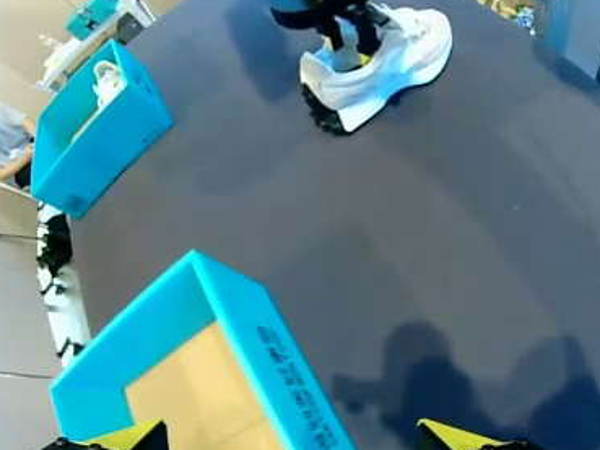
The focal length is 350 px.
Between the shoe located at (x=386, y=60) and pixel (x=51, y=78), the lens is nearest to the shoe located at (x=386, y=60).
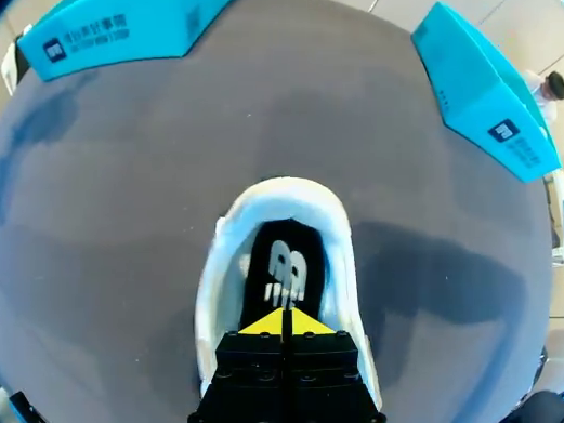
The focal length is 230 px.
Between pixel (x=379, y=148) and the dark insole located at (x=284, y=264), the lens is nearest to the dark insole located at (x=284, y=264).
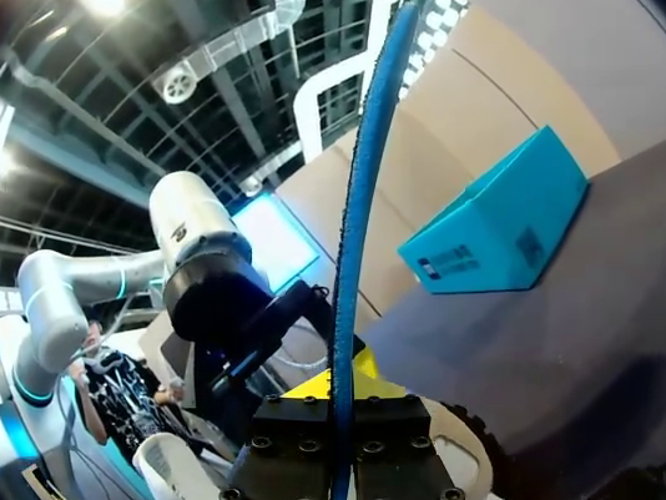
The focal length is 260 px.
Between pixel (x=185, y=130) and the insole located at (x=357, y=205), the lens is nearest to the insole located at (x=357, y=205).
